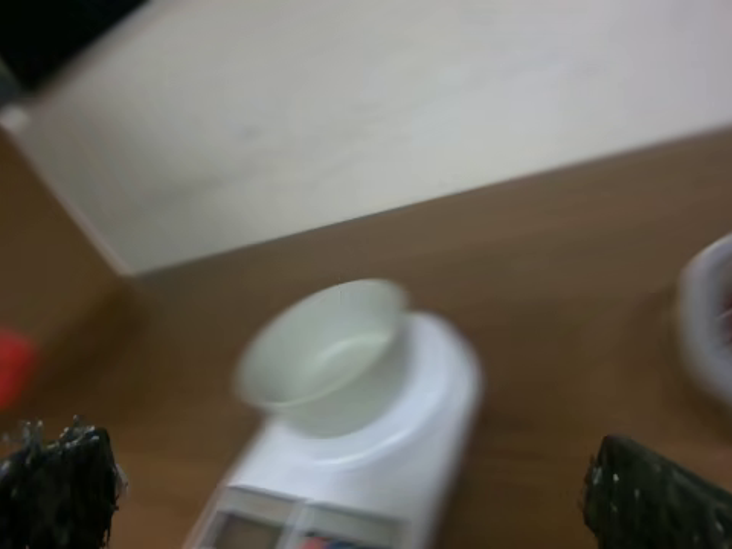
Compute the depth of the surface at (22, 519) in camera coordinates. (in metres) approx. 0.068 m
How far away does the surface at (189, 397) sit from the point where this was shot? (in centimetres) approx. 51.5 cm
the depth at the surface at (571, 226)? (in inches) approx. 18.4 in
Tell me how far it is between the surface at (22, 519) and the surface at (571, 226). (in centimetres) approx. 47.3 cm
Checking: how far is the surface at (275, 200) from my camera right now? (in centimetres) approx. 78.4 cm
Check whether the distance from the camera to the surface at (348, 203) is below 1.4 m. yep
